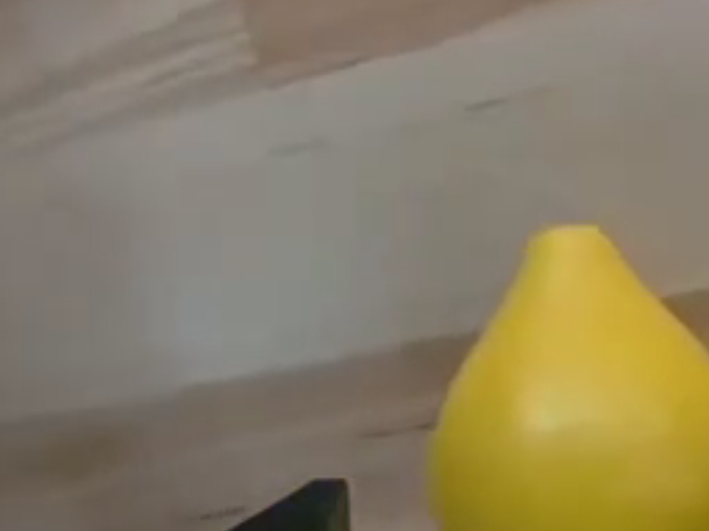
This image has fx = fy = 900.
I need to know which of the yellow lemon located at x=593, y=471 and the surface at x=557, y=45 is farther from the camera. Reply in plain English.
Ranking the yellow lemon located at x=593, y=471 and the surface at x=557, y=45 by depth, the farther comes out as the surface at x=557, y=45.
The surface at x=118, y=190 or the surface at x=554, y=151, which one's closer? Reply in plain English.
Between the surface at x=554, y=151 and the surface at x=118, y=190, the one that comes first in depth is the surface at x=554, y=151.
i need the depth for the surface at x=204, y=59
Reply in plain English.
From where the picture was taken, the surface at x=204, y=59 is about 15.7 centimetres away.
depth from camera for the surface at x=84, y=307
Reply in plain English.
Looking through the camera, the surface at x=84, y=307 is about 17.6 centimetres away.
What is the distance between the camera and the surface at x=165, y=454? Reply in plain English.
The surface at x=165, y=454 sits 17.6 centimetres from the camera.
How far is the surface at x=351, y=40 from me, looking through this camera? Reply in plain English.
The photo places the surface at x=351, y=40 at a depth of 14.7 centimetres.
